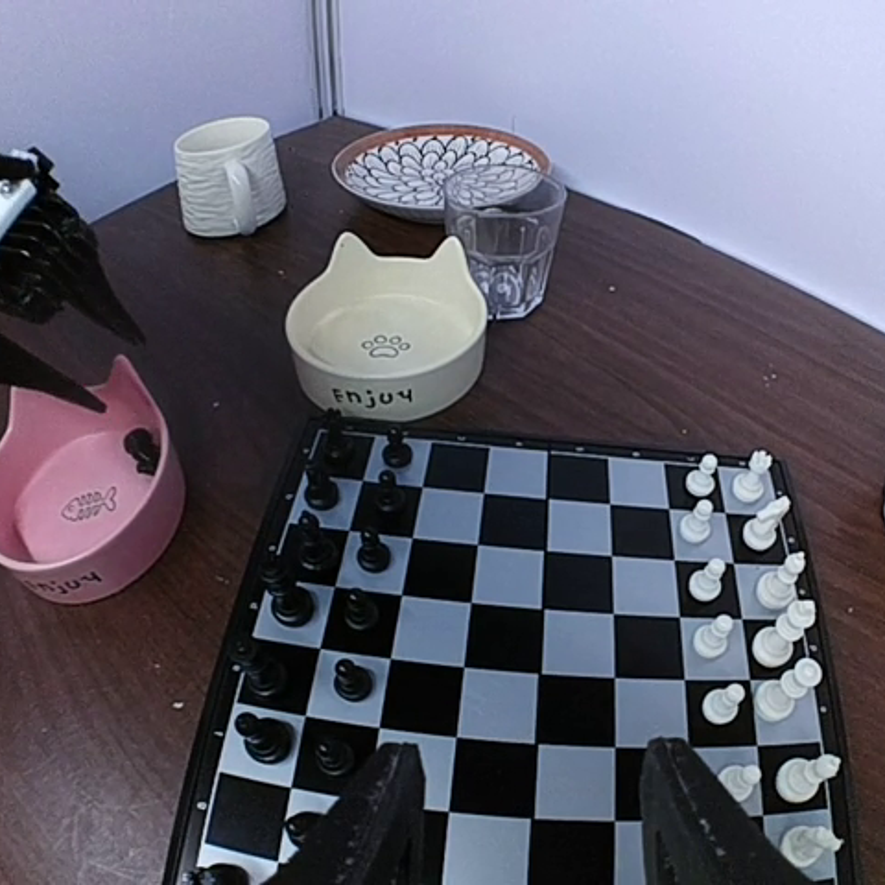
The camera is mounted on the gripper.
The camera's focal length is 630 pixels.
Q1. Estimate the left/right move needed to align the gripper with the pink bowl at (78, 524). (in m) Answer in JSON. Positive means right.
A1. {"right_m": -0.249}

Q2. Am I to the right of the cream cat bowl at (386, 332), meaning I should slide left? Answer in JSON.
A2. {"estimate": true}

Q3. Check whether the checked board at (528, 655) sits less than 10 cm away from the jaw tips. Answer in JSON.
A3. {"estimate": false}

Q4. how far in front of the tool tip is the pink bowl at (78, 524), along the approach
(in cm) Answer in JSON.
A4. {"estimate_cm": 17.8}

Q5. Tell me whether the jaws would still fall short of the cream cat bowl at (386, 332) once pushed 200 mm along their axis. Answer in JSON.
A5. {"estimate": true}

